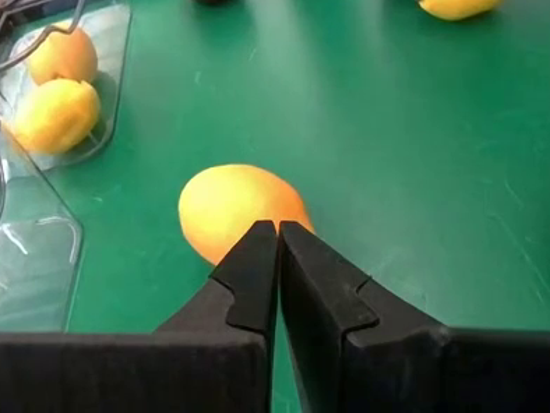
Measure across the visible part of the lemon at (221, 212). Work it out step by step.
Physical size ≈ 6.4 cm
Opposite edges: (180, 226), (294, 188)
Size in pixels = √((294 - 180)² + (226 - 188)²) = 120 px
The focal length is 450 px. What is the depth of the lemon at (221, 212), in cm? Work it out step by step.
Depth = focal length × physical size / size in pixels = 450 × 6.4 / 120 = 24.0 cm
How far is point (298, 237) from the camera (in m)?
0.093
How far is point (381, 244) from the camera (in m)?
0.248
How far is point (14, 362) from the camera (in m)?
0.035
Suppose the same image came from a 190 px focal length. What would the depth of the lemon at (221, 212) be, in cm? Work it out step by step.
Depth = focal length × physical size / size in pixels = 190 × 6.4 / 120 = 10.1 cm
